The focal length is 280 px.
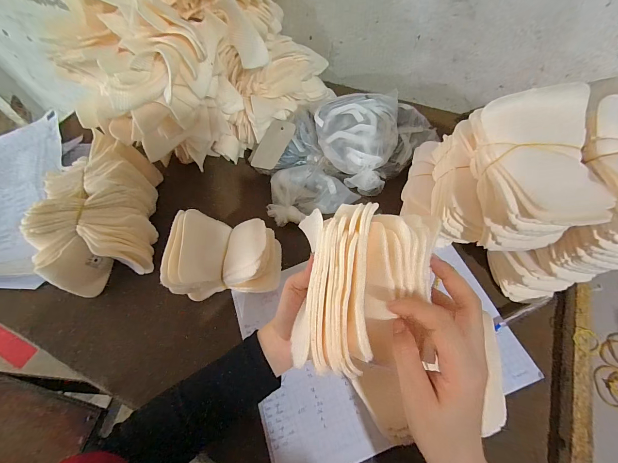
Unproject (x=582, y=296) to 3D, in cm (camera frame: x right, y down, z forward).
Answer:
(37.0, 8.8, 37.8)

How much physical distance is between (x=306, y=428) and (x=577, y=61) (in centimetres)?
66.9

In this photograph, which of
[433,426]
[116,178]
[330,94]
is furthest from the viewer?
[330,94]

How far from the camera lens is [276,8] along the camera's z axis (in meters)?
0.551

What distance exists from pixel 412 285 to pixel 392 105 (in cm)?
38.1

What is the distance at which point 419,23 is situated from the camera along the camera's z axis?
49.2 centimetres

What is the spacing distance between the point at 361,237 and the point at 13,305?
0.525 metres

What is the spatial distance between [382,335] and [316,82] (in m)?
0.511

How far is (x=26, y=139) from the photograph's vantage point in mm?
531

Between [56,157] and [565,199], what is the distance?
0.728 m

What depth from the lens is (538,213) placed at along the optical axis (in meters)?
0.254

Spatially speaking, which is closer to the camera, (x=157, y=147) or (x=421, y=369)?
(x=421, y=369)

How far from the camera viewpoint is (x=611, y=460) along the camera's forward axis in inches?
12.09

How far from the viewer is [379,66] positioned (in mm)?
578

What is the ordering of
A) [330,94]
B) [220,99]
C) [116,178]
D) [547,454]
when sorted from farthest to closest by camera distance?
[330,94]
[220,99]
[116,178]
[547,454]

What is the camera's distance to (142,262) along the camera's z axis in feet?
1.354

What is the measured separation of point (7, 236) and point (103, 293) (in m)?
0.216

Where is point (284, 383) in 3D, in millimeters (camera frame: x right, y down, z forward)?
(-31, 193, 353)

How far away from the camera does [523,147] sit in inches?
10.98

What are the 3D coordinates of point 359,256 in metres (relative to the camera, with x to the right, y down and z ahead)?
(0.040, 0.020, 0.222)

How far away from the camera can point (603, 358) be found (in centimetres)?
34.6

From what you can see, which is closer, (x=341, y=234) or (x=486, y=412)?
(x=341, y=234)
